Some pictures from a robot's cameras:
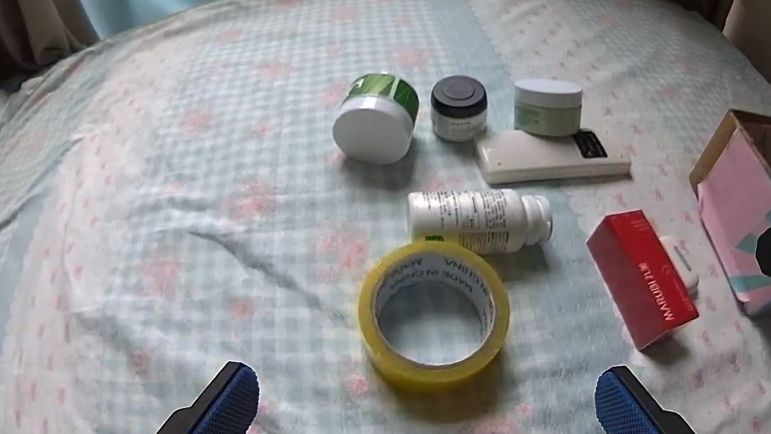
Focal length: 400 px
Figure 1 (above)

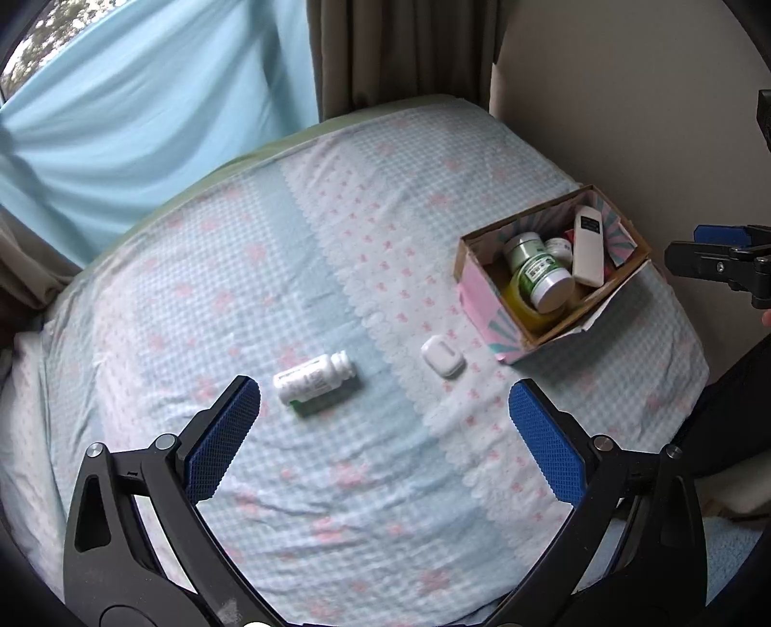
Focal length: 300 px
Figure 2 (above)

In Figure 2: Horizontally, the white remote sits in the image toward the right.
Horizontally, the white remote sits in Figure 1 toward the right.
